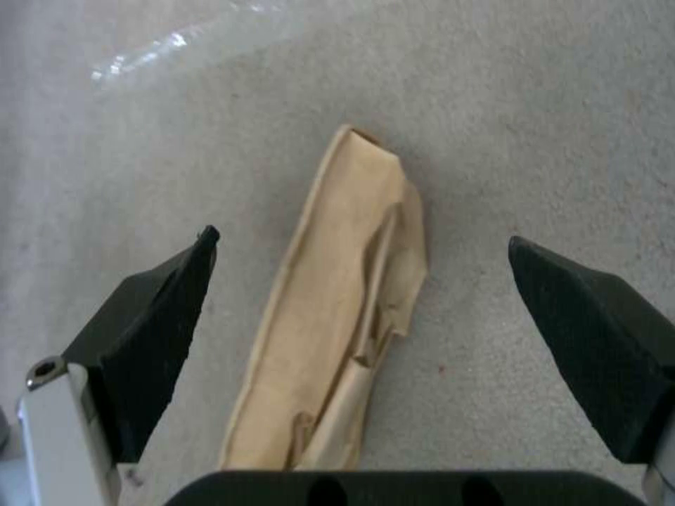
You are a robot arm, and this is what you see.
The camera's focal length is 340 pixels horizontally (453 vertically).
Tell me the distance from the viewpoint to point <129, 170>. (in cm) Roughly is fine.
around 31 centimetres

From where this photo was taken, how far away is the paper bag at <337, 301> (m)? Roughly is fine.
around 0.17 metres

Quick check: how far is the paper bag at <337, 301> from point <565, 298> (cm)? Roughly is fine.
around 10 centimetres

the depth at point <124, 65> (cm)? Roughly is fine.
around 33 centimetres

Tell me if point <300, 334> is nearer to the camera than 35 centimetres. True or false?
true

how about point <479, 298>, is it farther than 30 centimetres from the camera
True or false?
false

